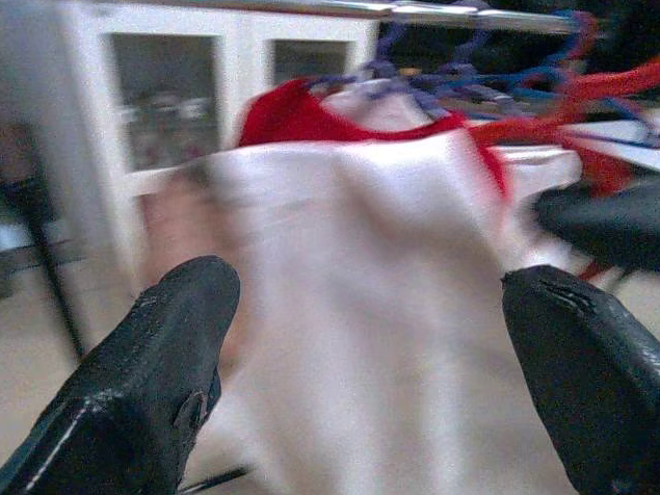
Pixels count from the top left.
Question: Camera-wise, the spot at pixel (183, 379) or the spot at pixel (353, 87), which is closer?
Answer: the spot at pixel (183, 379)

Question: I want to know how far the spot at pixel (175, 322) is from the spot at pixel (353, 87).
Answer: 51.6 centimetres

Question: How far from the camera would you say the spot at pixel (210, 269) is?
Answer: 8.9 centimetres

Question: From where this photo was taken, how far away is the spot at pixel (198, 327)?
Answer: 7.9 centimetres

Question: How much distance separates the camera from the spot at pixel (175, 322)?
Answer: 7.0 centimetres

